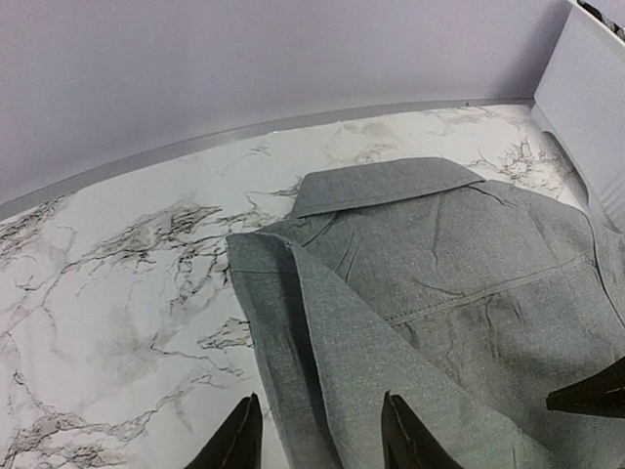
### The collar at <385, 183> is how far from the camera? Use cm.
It's about 24.6 centimeters away.

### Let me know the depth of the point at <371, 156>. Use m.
The camera is 0.280 meters from the point at <371, 156>.

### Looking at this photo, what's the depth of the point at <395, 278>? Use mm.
I'd estimate 207 millimeters.

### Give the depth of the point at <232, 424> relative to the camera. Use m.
0.074 meters or so.

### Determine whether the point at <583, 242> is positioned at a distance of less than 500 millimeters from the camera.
Yes

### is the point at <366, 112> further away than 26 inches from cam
No

